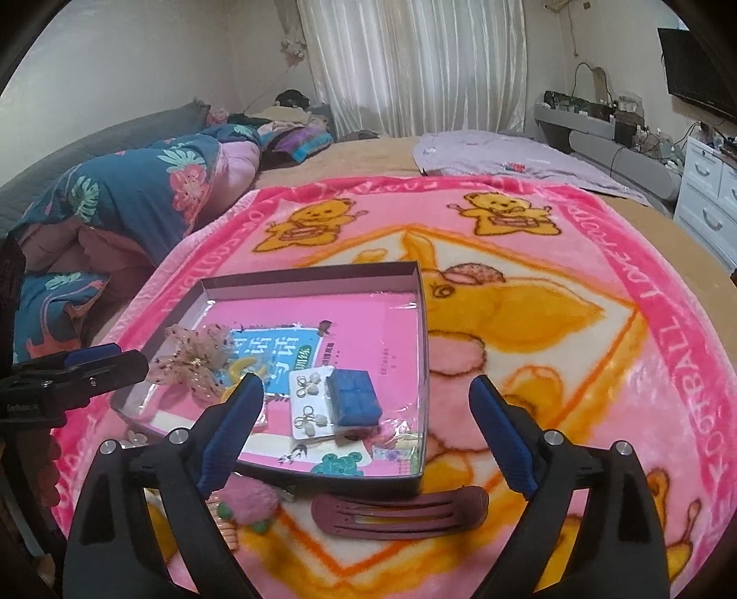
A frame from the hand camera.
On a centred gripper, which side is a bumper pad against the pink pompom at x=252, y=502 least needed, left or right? right
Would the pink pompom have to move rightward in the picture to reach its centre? yes
